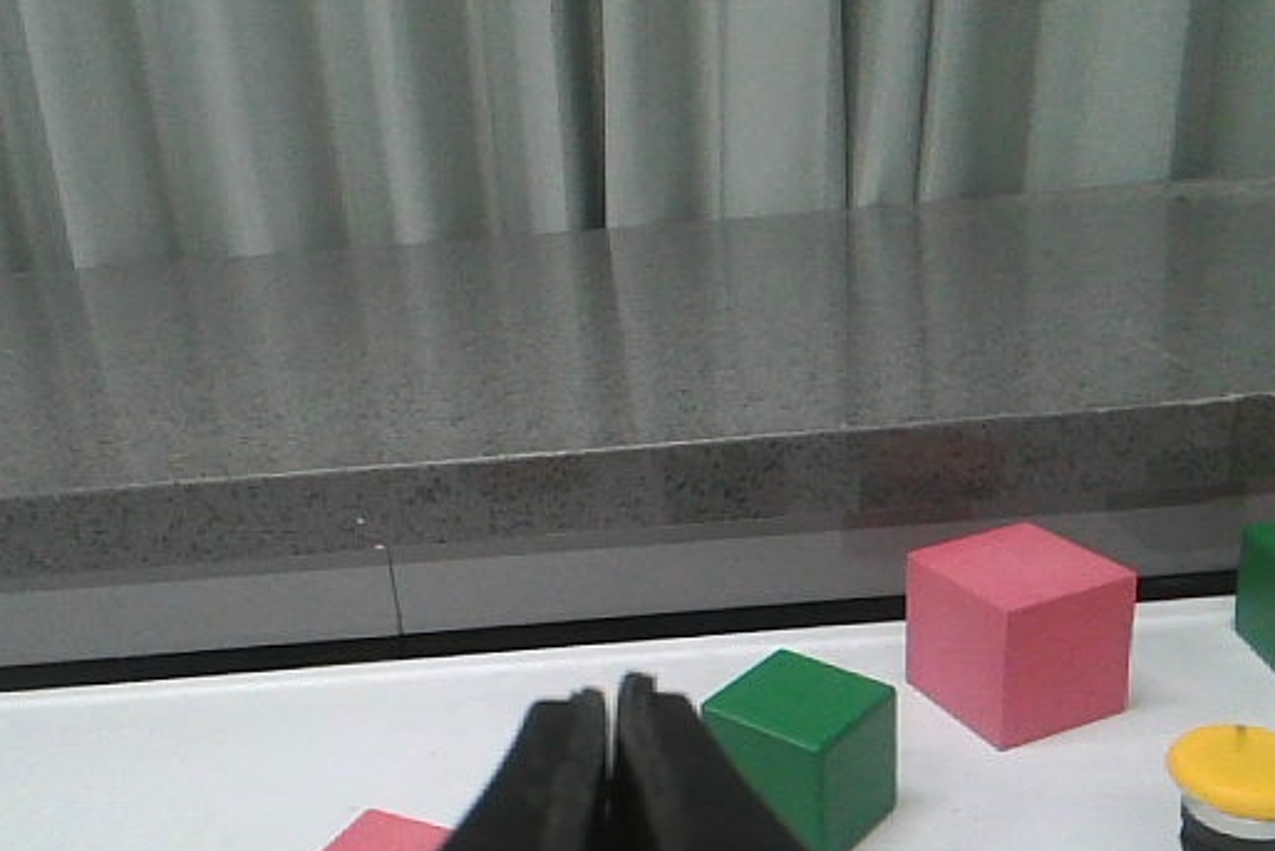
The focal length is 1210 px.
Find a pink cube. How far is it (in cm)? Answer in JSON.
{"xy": [1020, 616], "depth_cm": 44.3}
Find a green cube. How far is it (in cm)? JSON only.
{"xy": [807, 728], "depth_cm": 39.7}
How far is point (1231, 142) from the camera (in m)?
1.16
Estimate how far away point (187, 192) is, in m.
1.14
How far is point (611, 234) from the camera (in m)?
1.10
